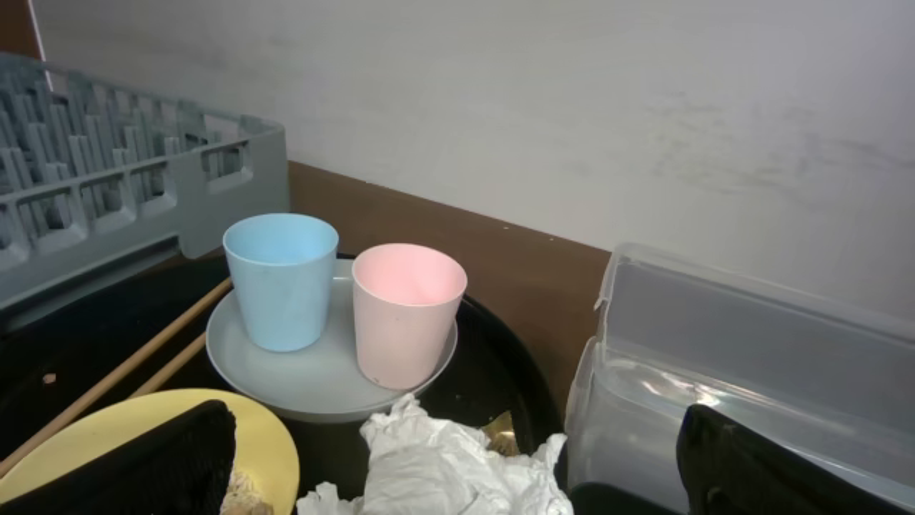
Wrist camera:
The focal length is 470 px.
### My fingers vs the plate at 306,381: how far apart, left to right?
It's 10.6 cm to the left.

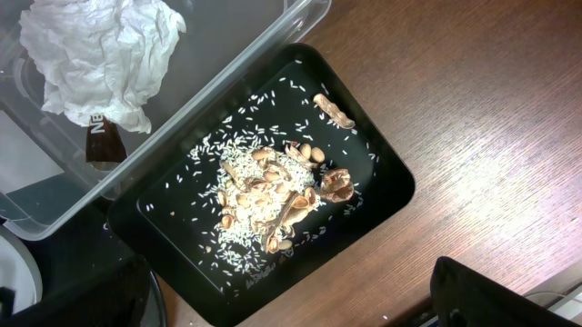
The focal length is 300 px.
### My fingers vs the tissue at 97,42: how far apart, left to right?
It's 15.7 cm to the left.

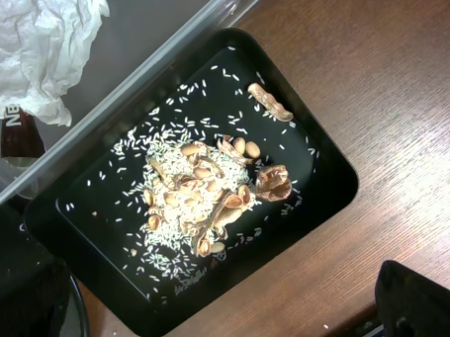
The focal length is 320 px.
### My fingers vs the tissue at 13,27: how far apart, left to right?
It's 15.7 cm to the left.

